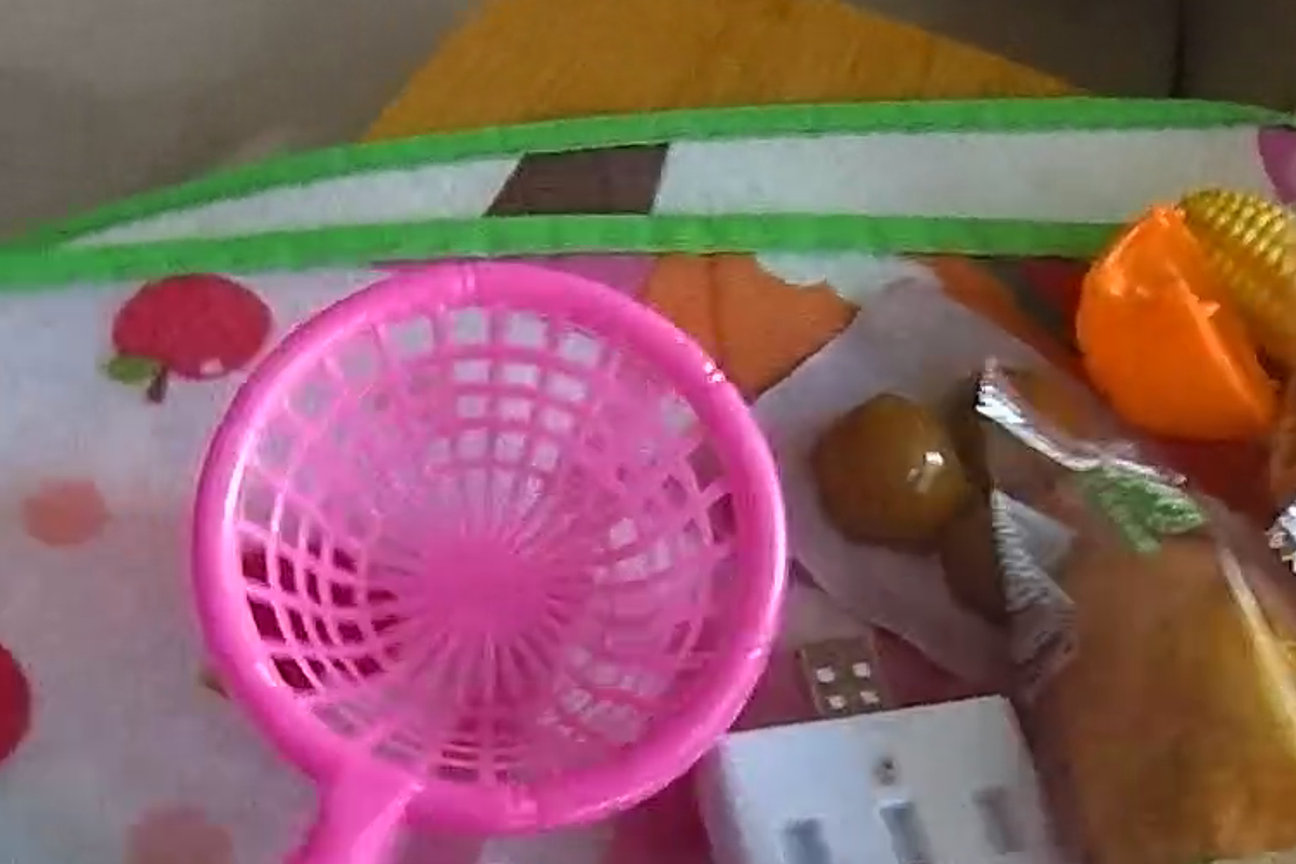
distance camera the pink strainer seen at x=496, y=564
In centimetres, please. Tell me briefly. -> The pink strainer seen at x=496, y=564 lies at roughly 19.4 centimetres from the camera.
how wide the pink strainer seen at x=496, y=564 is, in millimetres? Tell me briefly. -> To fit around the pink strainer seen at x=496, y=564, the fingers should spread 77 millimetres.
